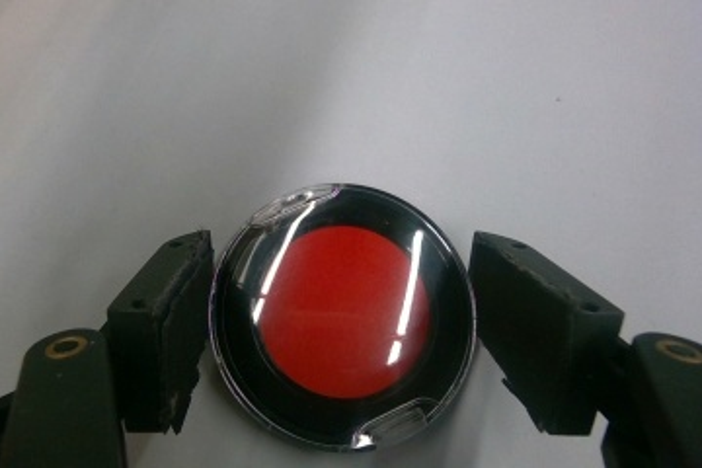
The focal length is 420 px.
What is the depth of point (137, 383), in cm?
6.8
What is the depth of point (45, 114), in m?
0.127
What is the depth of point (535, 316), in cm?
7.4
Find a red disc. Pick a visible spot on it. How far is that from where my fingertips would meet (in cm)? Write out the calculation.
Where the fingertips would meet: pixel (340, 262), depth: about 11.4 cm
Red disc: pixel (342, 324), depth: about 8.6 cm
Forward = object depth - fingertip depth = 8.6 - 11.4 = -2.8 cm
Right of the fingertips: about -0.2 cm
Down from the fingertips: about 1.1 cm
Distance = sqrt(forward^2 + right^2 + down^2) = sqrt((-2.8)^2 + (-0.2)^2 + 1.1^2) = 3.0 cm
